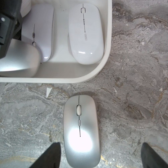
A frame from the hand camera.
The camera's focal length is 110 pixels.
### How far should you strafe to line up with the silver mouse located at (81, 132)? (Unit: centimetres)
3.2 centimetres to the left.

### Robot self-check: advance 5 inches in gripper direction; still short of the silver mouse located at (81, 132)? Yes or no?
no

